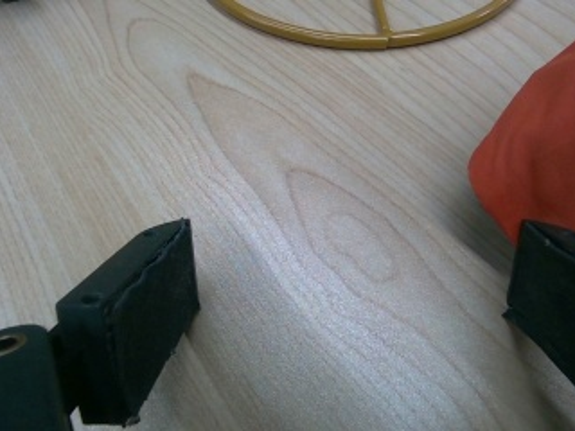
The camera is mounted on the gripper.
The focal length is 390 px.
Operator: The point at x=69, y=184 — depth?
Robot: Approximately 12.4 cm.
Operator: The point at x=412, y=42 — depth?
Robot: Approximately 14.3 cm.
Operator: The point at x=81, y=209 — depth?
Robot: Approximately 11.9 cm.
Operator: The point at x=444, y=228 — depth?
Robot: Approximately 10.7 cm.
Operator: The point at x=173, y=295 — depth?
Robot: Approximately 7.9 cm.
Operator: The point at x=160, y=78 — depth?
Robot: Approximately 14.4 cm.
